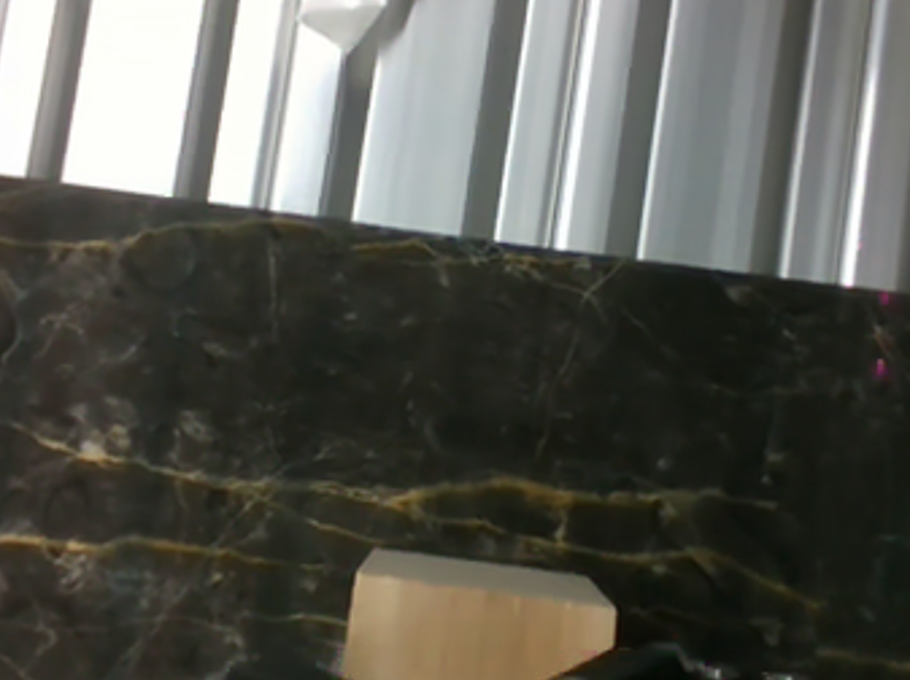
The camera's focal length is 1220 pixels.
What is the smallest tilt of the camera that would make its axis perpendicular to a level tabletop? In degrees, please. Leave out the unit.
6
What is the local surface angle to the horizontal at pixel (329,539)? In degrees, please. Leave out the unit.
0
